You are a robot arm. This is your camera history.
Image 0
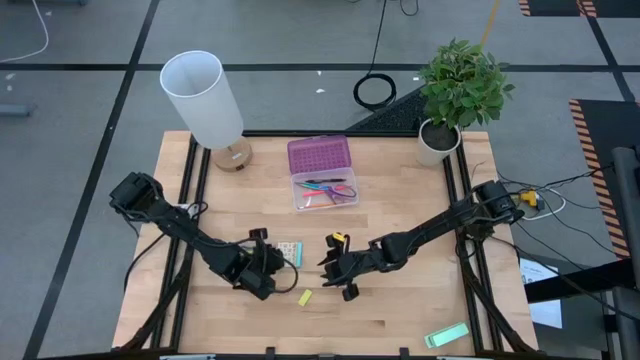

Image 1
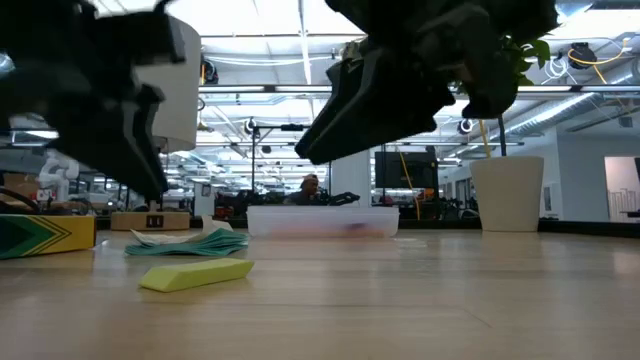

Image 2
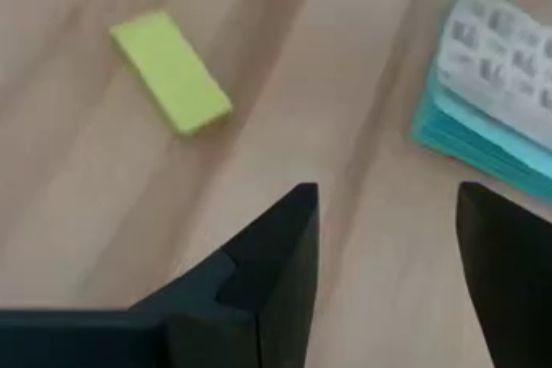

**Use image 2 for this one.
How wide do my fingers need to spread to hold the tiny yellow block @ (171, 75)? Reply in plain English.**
To grasp the tiny yellow block @ (171, 75), the gripper must open about 2.1 centimeters.

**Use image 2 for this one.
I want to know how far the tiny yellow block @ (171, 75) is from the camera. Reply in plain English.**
The camera is separated from the tiny yellow block @ (171, 75) by 17.7 centimeters.

